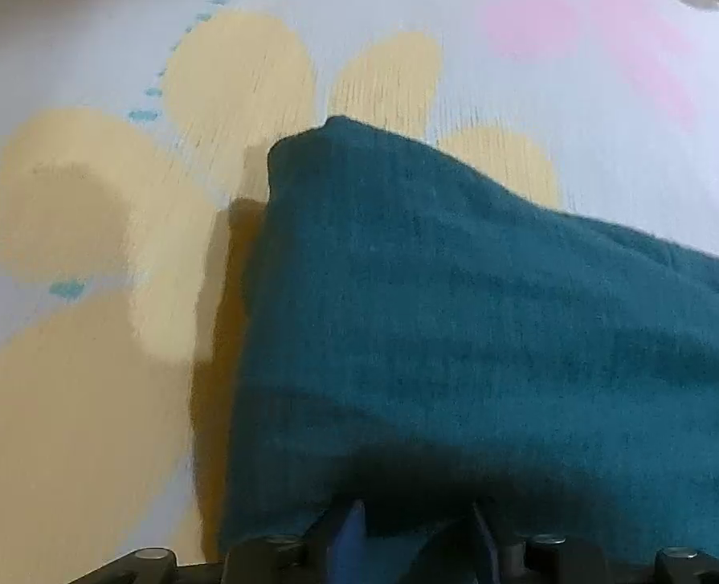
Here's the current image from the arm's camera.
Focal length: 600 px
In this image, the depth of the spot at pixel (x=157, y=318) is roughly 17cm.
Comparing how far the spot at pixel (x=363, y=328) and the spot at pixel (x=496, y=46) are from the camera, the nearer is the spot at pixel (x=363, y=328).
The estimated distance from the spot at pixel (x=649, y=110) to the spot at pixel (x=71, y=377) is 34cm.
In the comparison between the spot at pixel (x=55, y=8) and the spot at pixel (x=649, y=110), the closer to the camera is the spot at pixel (x=55, y=8).
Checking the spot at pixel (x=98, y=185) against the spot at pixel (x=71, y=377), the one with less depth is the spot at pixel (x=71, y=377).
